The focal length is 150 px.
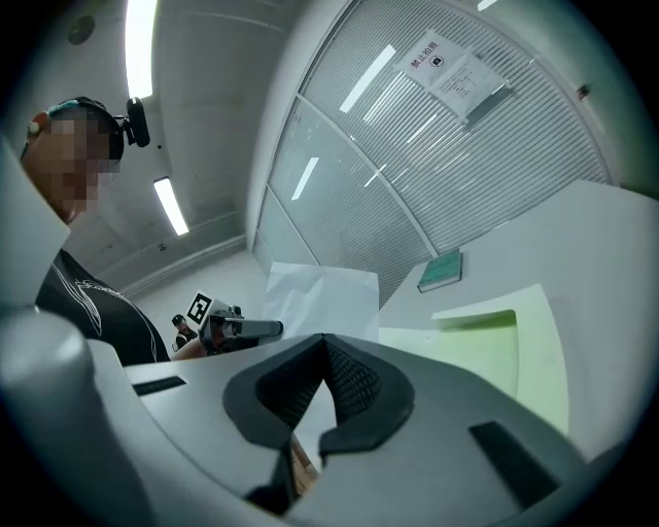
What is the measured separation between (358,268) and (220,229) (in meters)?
3.489

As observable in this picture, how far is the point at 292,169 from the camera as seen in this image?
1416mm

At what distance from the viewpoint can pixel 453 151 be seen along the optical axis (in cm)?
53.7

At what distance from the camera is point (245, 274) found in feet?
11.674

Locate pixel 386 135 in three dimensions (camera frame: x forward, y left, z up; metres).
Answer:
(0.723, -0.337, 0.717)

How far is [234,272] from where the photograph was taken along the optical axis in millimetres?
3477

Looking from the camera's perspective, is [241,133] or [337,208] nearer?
[337,208]

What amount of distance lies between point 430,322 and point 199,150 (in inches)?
132.73

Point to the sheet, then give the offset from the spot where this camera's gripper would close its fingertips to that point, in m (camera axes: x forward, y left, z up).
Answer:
[318,293], offset (0.154, 0.009, -0.005)

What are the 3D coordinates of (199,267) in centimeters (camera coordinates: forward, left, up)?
(317.8, 314.8, -17.6)

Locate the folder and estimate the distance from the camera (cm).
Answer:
[441,270], 54.5 cm

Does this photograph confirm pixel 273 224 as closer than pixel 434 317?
No

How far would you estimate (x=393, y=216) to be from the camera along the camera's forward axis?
93.4 cm

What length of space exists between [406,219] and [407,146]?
42.3 centimetres

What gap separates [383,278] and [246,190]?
2587 millimetres

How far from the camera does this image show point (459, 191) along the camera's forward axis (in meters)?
0.601

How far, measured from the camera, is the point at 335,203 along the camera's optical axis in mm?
1238

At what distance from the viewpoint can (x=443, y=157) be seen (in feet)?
1.924
